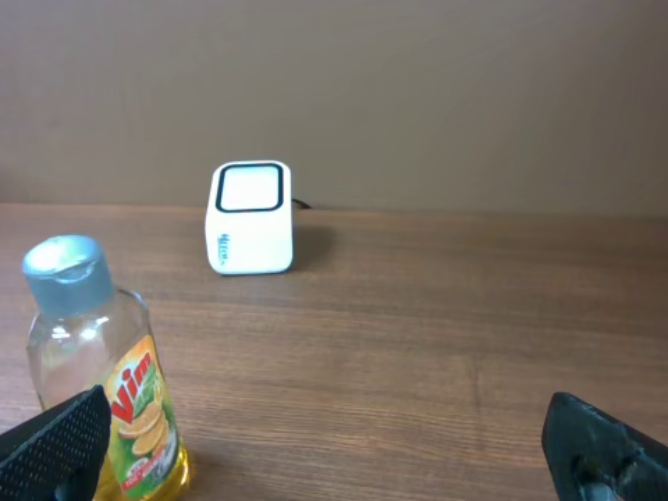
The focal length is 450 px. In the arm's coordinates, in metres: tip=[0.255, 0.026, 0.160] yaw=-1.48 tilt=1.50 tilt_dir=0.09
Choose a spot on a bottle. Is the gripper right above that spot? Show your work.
Bottle: at (91, 343)
Going straight down, the gripper lands: below the picture
Offset right in the picture ≈ -0.104 m
Offset up in the picture ≈ 0.087 m
Picture right, in the arm's axes = (cos(yaw), sin(yaw)) = (cos(-1.48), sin(-1.48)) = (0.091, -0.996)
Picture up, in the arm's axes = (-sin(yaw), cos(yaw)) = (0.996, 0.091)
Move = offset right × picture right + offset up × picture up = -0.104 × (0.091, -0.996) + 0.087 × (0.996, 0.091) = (0.077, 0.112) m
Goal = tip + move = (0.255, 0.026) + (0.077, 0.112) = (0.332, 0.138) m
Distance to move = √(0.077² + 0.112²) = 0.136 m
Lined up (within 0.02 m)? 0.136 ≥ 0.02, so no
